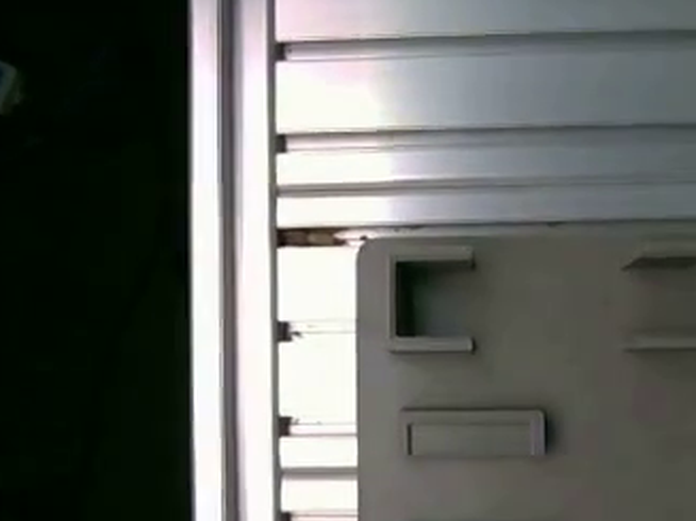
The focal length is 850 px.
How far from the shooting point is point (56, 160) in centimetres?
124.2

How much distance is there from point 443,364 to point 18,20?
1126mm

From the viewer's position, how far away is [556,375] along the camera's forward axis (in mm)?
333

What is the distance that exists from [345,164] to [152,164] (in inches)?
35.86

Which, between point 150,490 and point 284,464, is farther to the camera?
point 150,490

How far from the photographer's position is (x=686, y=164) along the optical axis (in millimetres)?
342

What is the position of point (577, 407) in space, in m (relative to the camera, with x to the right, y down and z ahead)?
(0.093, 0.059, 0.330)

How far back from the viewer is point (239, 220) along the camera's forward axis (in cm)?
37.0

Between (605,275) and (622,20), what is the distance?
108 millimetres

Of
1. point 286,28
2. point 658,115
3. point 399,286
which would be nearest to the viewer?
point 399,286

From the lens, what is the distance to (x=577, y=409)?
33.0 centimetres

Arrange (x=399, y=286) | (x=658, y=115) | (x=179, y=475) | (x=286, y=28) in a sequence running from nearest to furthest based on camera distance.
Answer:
(x=399, y=286) < (x=658, y=115) < (x=286, y=28) < (x=179, y=475)

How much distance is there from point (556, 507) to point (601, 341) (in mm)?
69

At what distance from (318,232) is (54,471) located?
3.195 ft

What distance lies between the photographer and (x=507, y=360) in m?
0.34

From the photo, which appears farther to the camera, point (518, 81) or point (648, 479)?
point (518, 81)

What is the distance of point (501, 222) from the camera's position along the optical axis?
13.78 inches

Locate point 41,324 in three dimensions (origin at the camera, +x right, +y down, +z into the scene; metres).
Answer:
(-0.428, 0.092, 1.219)

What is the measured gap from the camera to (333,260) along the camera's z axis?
1.172ft

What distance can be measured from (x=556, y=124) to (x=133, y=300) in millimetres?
948

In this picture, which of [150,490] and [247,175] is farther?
[150,490]

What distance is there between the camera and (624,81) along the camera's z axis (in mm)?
348

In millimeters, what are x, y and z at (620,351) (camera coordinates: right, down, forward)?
(110, 37, 330)
